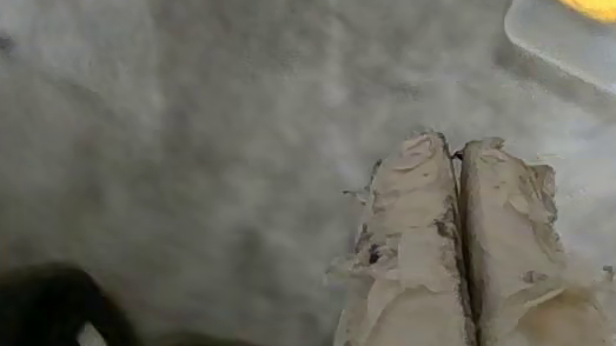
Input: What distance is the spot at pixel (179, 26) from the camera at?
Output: 47.1 cm.
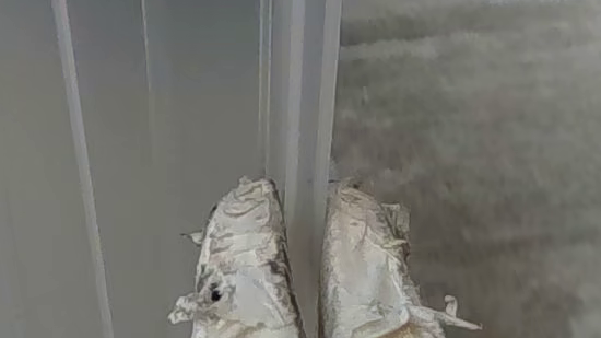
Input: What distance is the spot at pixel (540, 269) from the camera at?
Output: 86.1 cm.
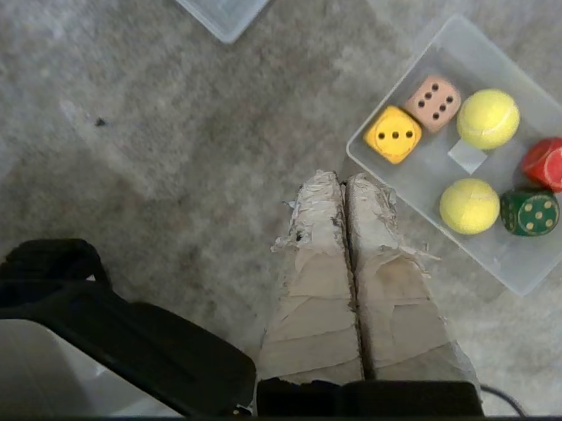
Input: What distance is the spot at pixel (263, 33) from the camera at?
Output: 48.1 cm.
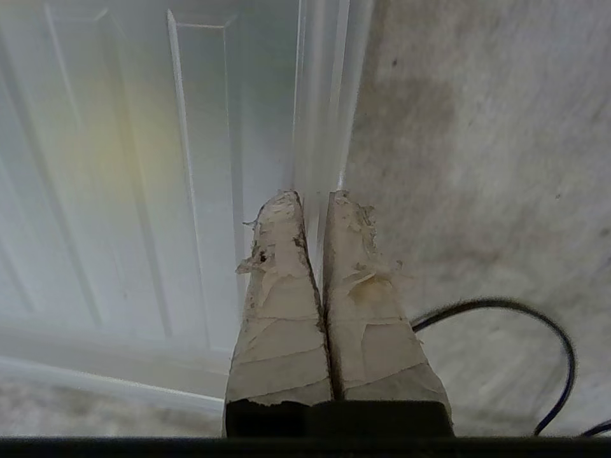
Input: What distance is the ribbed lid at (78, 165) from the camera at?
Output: 24.2 cm.
